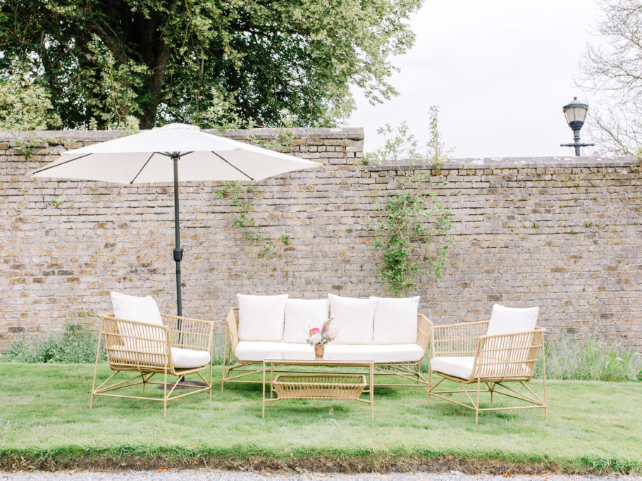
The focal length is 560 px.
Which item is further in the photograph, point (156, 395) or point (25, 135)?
point (25, 135)

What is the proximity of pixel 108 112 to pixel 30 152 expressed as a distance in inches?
133

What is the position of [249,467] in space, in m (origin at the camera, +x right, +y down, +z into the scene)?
(-0.43, 1.38, 3.37)

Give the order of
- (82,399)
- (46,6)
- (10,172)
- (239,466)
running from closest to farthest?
(239,466) < (82,399) < (10,172) < (46,6)

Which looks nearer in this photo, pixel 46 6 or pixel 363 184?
pixel 363 184

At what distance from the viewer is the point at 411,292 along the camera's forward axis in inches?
275

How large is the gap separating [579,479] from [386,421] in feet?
4.34

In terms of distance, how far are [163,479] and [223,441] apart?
46 centimetres

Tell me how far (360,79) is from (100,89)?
527 centimetres

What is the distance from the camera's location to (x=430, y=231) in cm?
703

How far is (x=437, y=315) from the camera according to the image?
274 inches

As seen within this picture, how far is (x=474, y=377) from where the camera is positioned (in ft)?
14.1

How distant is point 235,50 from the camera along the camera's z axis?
34.1ft

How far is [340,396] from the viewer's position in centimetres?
429

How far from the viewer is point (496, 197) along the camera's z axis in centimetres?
708

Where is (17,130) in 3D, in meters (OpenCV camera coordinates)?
(-3.83, -1.39, 7.00)

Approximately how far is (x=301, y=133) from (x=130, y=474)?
187 inches

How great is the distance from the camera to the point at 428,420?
4.18 m

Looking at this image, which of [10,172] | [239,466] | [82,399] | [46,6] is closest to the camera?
[239,466]

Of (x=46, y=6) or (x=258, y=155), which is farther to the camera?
(x=46, y=6)

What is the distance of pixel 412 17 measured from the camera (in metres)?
12.1

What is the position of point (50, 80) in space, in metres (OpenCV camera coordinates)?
(-5.33, -3.15, 10.89)

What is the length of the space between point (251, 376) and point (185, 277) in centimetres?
178
